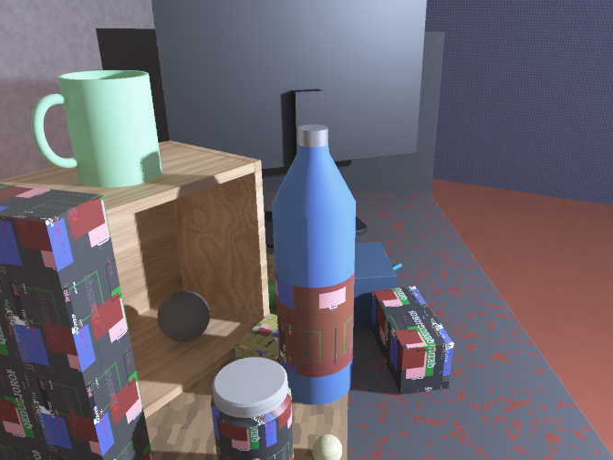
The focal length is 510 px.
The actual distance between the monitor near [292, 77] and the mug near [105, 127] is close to 0.494 meters.
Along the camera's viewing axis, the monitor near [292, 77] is 0.942 meters out.
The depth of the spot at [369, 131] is 1.036 meters.
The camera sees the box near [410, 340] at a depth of 0.583 meters.
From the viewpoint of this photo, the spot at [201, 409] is 0.588 meters away.
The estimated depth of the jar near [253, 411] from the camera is 0.415 meters.
